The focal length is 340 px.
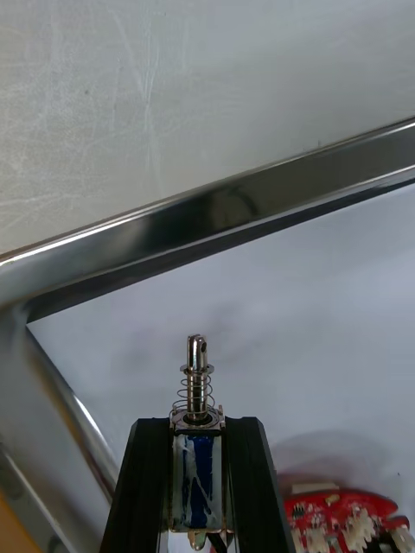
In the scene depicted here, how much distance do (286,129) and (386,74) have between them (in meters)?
0.035

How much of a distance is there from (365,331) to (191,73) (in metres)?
0.110

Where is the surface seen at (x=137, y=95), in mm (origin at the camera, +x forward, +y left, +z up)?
(100, 18, 51)

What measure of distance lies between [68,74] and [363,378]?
0.495 ft

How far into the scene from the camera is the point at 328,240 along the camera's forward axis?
117mm

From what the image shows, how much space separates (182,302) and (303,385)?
0.061 m

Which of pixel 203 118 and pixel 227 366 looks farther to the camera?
pixel 227 366

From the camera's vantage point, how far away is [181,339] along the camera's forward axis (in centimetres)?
12.3

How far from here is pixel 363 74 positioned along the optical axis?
0.104m

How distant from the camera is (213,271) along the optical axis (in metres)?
0.116

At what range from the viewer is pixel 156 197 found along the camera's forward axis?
11.0cm

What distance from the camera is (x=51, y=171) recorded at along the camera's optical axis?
10.5 cm

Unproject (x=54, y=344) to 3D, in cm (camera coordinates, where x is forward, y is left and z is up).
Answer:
(11.8, 5.1, -2.7)

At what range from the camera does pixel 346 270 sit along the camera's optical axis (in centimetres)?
12.1

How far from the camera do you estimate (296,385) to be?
0.135m

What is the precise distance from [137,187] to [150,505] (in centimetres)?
8.5

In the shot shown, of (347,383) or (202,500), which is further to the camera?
(347,383)

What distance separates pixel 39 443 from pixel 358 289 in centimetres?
12.3

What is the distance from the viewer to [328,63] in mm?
102

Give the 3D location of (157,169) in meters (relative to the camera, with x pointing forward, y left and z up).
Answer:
(0.107, 0.013, 0.031)
